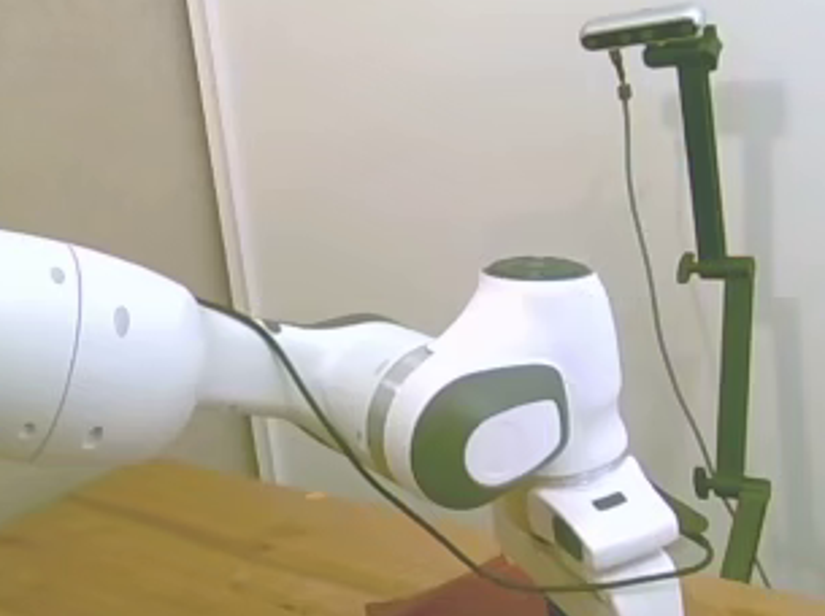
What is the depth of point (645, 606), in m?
0.64
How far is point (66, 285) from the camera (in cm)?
47.8
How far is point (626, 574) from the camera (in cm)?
64.4
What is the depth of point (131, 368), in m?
0.48
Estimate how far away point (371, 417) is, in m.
0.64
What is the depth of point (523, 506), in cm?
69.3
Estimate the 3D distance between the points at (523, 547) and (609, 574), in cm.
14.0
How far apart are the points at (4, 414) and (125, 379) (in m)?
0.06
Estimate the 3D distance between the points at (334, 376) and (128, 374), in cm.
22.3
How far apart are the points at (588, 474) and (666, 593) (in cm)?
8.4
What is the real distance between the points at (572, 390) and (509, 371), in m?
0.06
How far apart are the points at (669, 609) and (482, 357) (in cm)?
19.5
